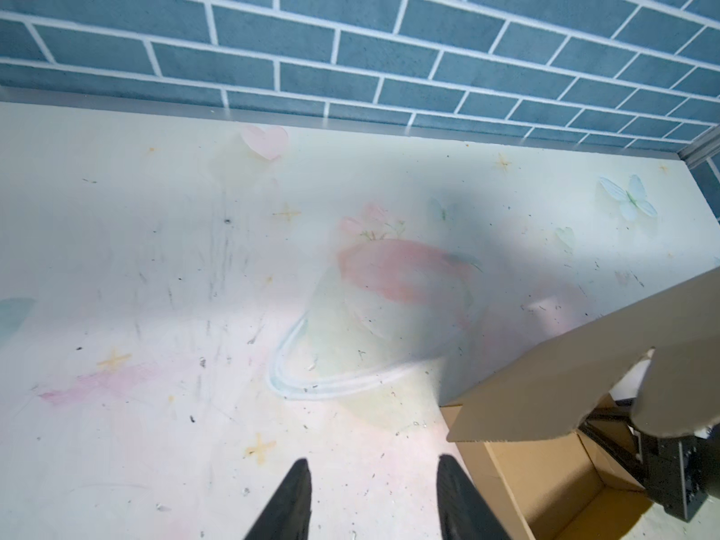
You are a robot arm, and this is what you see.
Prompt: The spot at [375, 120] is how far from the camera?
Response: The camera is 17.9 in from the spot at [375, 120].

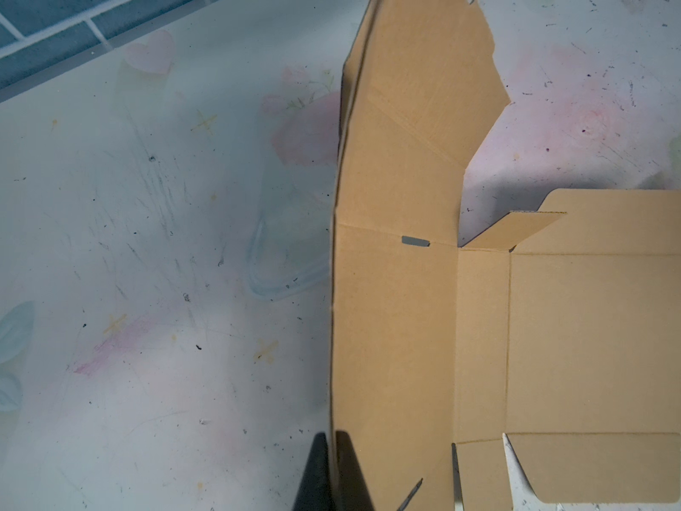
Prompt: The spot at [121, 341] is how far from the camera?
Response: The camera is 9.6 in from the spot at [121, 341].

